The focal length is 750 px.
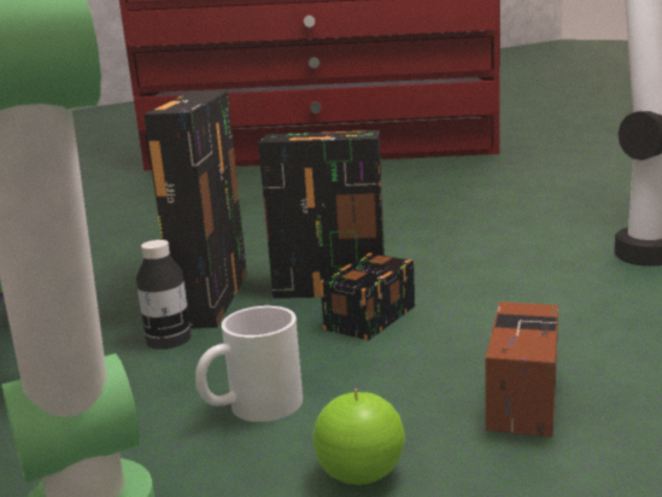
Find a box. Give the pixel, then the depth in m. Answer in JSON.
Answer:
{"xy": [522, 369], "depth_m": 0.660}

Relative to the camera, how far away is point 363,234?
3.242 ft

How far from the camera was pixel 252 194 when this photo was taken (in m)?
1.576

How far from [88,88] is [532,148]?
1556 millimetres

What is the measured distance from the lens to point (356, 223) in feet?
3.229

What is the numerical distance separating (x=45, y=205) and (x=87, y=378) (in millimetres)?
139

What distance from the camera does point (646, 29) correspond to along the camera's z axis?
0.975 metres

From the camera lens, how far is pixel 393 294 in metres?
0.920

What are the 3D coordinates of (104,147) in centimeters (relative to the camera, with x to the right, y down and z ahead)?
(-64.5, -28.9, 218.7)

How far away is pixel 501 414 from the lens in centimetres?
68.1

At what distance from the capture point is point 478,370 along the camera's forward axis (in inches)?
31.47

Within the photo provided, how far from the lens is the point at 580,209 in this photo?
1333mm

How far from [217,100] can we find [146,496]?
1.811ft

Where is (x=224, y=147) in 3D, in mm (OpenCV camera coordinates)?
(-142, -136, 1018)

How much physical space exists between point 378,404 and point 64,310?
0.260 metres
